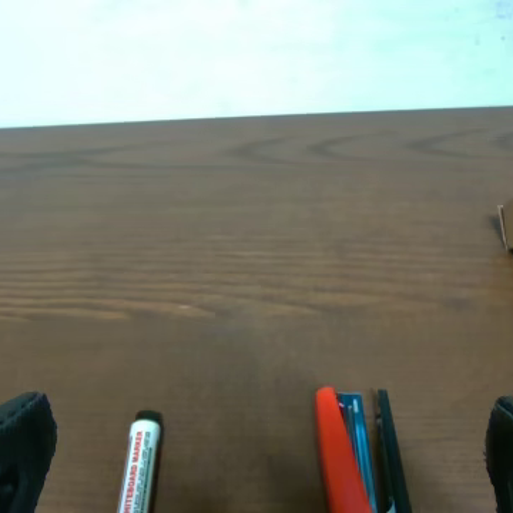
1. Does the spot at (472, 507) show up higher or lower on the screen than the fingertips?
In the picture, the spot at (472, 507) appears lower than the fingertips.
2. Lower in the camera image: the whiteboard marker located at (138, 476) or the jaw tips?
The whiteboard marker located at (138, 476) is lower in the camera image.
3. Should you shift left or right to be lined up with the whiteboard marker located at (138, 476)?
Left for the whiteboard marker located at (138, 476).
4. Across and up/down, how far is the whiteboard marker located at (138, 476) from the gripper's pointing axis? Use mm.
Move the gripper 62 millimeters left and 125 millimeters down.
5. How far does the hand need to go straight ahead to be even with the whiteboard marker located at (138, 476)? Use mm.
Approx. 86 millimeters.
